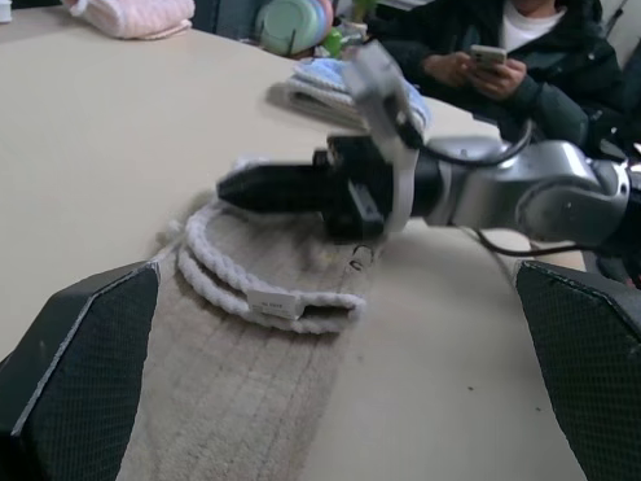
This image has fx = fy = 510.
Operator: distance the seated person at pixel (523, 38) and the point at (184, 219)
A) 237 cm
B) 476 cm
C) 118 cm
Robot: C)
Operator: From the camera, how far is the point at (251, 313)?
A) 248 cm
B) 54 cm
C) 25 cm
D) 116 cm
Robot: C)
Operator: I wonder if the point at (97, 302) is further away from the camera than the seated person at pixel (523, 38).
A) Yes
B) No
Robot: B)
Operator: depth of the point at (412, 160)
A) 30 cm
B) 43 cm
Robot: A)
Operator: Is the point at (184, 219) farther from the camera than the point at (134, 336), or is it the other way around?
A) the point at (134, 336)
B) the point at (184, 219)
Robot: B)
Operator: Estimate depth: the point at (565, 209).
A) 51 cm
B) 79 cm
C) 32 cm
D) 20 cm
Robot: C)
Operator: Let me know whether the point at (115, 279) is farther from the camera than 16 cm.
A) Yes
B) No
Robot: B)
